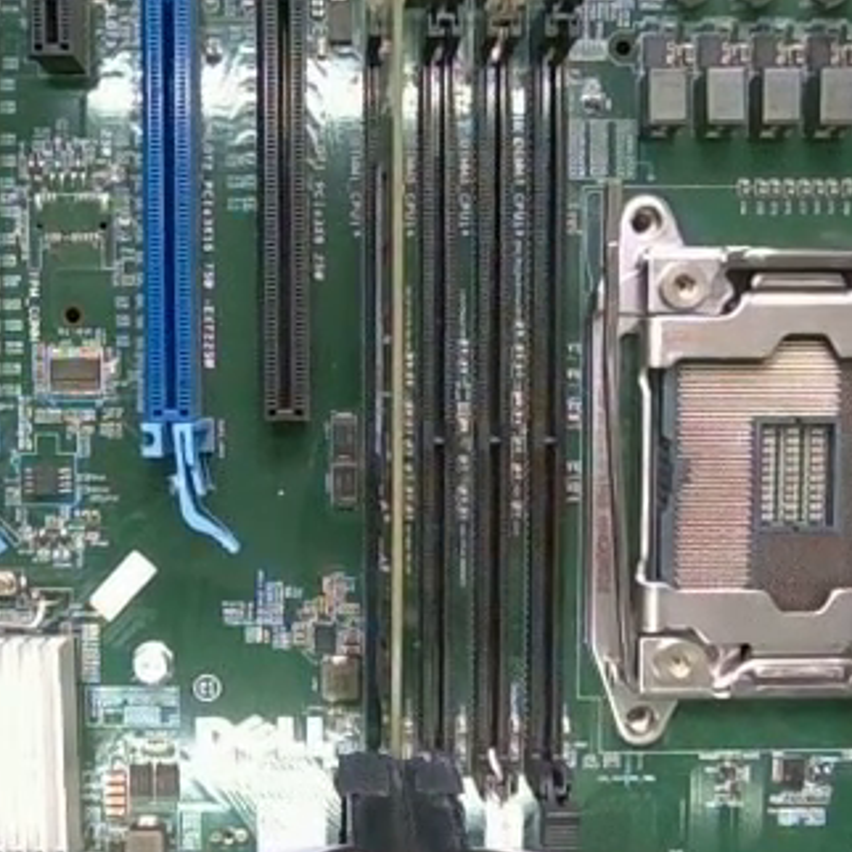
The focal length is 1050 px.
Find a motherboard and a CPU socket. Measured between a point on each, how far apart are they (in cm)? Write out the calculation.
Motherboard: at (387, 287), depth ≈ 19.4 cm
CPU socket: at (795, 445), depth ≈ 19.5 cm
Gap in the image plane ≈ 8.2 cm
Depth gap = 19.5 - 19.4 = 0.1 cm
Total distance = sqrt(gap in the image plane^2 + depth gap^2) = sqrt(8.2^2 + 0.1^2) = 8.2 cm
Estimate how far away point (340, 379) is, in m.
0.196
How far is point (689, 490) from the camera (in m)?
0.195
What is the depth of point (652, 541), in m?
0.195
